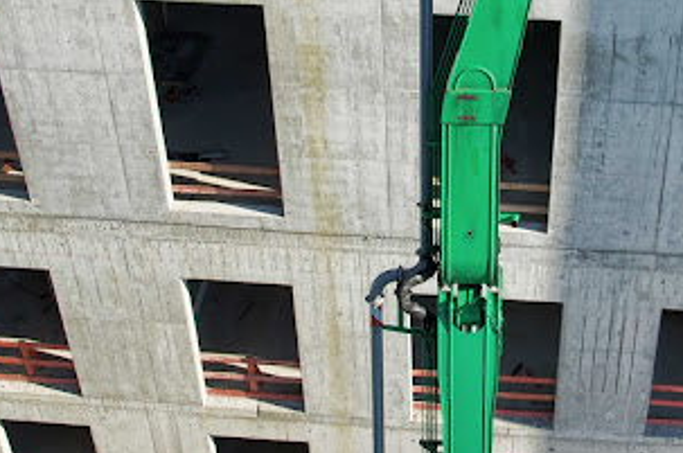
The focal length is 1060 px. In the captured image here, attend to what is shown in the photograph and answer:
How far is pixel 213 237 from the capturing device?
1356 centimetres

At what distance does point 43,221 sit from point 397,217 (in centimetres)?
448

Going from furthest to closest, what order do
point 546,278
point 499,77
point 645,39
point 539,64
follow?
1. point 539,64
2. point 546,278
3. point 645,39
4. point 499,77

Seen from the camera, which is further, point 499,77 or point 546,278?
point 546,278

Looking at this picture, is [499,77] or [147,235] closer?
[499,77]

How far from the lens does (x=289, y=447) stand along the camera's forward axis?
1771 centimetres

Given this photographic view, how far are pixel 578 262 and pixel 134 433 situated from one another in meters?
7.04

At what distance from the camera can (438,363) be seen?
8.78m

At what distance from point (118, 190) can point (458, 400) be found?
20.3 ft

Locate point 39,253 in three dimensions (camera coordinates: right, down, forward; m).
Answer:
(-3.80, 0.32, 14.18)

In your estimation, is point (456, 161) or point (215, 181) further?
point (215, 181)

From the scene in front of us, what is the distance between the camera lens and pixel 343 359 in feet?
47.1

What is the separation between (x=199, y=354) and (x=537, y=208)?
16.7 feet

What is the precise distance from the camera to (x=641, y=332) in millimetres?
13328

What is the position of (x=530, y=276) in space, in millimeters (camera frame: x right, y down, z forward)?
(2333, 615, 13024)

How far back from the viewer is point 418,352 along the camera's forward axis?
14187mm

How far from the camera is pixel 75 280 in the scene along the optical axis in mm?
14358

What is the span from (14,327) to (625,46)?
33.7 ft

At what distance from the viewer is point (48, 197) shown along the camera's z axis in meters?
13.6

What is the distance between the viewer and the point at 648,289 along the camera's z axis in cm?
1290

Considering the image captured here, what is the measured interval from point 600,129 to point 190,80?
7077mm

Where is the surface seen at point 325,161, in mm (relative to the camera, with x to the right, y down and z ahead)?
(-174, -768, 12548)

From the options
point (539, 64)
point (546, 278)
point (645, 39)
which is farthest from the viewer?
point (539, 64)
